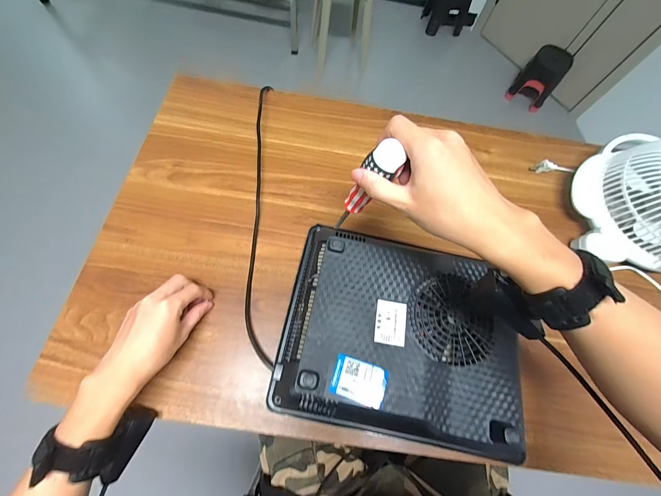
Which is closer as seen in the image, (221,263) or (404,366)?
(404,366)

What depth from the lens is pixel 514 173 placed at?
1.865ft

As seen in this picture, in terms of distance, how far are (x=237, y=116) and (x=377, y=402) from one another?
1.820 feet

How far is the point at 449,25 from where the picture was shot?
2.04 m

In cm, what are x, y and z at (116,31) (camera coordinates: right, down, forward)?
(-112.6, -113.6, 148.5)

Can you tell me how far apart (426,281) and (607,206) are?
0.37 metres

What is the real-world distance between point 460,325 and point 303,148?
0.41m

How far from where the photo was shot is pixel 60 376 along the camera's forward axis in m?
0.36

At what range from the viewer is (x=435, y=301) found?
397mm

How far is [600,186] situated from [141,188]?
790mm

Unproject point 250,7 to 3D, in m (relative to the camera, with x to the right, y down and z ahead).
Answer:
(-0.475, -1.437, 1.686)

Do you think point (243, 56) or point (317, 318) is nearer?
point (317, 318)

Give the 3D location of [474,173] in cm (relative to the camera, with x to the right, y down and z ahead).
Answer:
(11.7, -6.0, 22.9)

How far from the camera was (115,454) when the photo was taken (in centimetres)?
31.0

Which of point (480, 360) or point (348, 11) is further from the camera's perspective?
point (348, 11)

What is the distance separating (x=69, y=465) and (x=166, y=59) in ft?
6.55

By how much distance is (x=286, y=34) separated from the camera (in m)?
1.71

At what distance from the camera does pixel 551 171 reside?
56.5 cm

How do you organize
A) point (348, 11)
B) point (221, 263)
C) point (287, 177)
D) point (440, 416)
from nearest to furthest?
point (440, 416) < point (221, 263) < point (287, 177) < point (348, 11)

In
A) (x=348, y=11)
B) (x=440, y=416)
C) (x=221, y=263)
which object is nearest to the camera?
(x=440, y=416)

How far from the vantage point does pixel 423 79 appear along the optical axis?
2.17 m

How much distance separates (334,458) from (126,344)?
0.40 m

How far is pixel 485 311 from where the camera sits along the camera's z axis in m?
0.39
